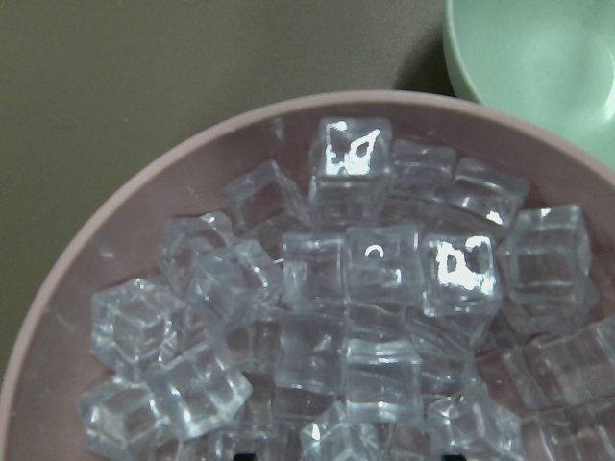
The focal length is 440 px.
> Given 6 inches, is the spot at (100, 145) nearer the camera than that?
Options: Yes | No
No
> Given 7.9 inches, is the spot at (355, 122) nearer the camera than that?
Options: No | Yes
Yes
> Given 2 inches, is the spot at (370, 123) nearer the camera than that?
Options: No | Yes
No
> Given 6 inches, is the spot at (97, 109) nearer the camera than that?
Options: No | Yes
No
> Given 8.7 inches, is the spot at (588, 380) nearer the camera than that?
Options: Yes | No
Yes
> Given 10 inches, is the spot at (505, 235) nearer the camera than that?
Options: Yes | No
Yes
